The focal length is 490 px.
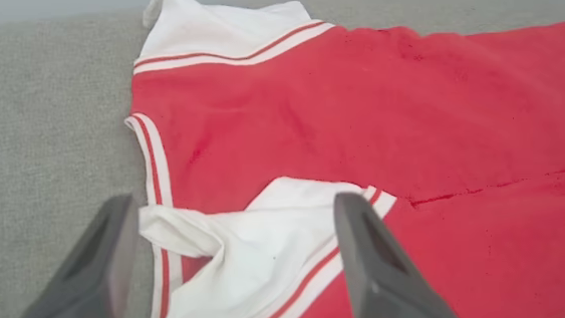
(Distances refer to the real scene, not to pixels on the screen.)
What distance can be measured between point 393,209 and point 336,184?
0.037m

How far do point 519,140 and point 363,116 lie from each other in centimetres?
11.4

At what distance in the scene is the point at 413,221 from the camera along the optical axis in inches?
12.25

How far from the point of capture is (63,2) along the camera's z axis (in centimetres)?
61.9

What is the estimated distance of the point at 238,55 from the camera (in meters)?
0.372

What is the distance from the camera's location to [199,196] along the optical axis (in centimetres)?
30.5

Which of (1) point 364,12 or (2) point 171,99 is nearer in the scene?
(2) point 171,99

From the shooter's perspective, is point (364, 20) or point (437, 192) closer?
point (437, 192)

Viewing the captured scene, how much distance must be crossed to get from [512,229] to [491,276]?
0.126 ft

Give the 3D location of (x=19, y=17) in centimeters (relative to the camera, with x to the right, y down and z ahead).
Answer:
(-35.2, -18.9, 62.3)

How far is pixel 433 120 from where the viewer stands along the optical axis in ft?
1.206

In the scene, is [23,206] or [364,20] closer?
[23,206]

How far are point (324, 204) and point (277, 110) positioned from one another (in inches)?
3.28

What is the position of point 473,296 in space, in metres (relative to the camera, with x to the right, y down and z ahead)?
(0.107, 0.078, 0.294)

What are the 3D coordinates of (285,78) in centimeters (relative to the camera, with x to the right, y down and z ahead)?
(0.2, -6.0, 37.0)

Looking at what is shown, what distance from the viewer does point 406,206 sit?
314 millimetres

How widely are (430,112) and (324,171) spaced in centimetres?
10.0

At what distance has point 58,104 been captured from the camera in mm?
336

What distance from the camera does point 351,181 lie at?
32.6 centimetres

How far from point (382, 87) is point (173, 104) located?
15.7 centimetres

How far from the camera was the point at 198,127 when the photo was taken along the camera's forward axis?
0.328 meters
